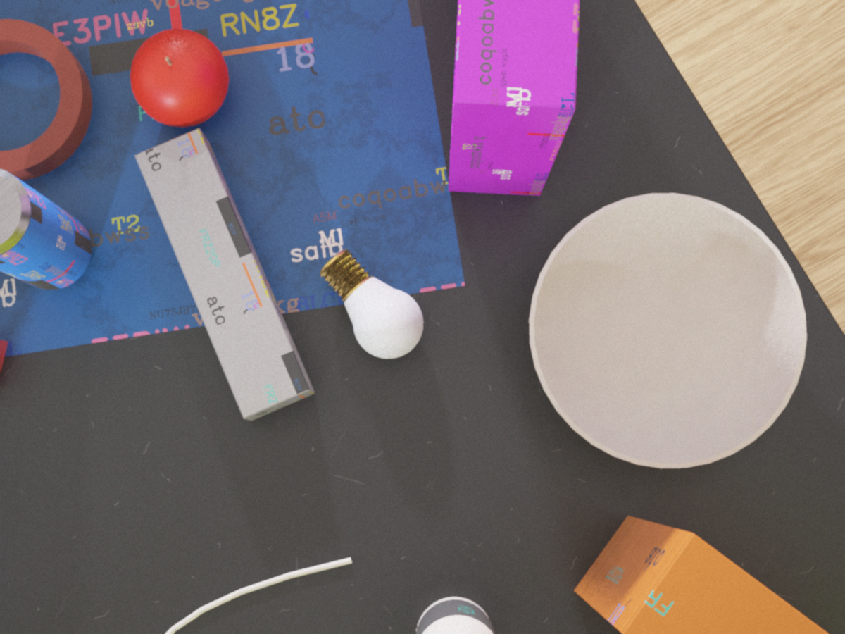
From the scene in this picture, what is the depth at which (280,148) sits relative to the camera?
82.8cm

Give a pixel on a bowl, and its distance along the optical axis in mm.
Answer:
[667, 330], 807 mm

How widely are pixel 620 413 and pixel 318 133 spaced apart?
0.907ft

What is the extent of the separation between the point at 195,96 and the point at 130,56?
86 millimetres

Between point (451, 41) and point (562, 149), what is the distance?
0.350 ft

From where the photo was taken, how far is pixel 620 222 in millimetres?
783

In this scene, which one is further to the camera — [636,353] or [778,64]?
[778,64]

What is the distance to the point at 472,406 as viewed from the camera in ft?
2.65

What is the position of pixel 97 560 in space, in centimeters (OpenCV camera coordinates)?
(-21.2, 15.9, 79.6)

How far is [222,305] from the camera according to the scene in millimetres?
778

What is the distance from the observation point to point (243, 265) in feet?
2.56

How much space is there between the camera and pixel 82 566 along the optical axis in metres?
0.80

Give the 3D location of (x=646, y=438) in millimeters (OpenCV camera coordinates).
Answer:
(143, 78, 777)

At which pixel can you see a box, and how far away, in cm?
[224, 275], 78.1 cm

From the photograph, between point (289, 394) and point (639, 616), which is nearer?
point (639, 616)

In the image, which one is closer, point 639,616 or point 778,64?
point 639,616

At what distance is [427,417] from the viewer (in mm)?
805

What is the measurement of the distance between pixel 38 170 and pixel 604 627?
1.577ft

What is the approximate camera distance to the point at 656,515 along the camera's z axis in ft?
2.61
